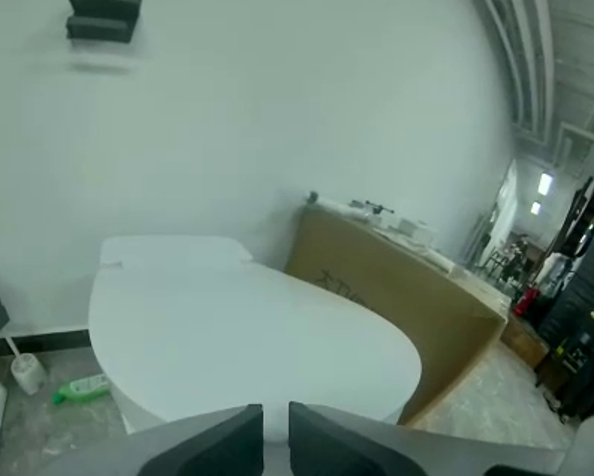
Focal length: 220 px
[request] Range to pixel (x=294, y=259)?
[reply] 1014 mm
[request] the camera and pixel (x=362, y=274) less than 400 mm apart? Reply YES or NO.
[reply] NO
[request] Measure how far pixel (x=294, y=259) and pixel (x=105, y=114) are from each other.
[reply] 852 mm
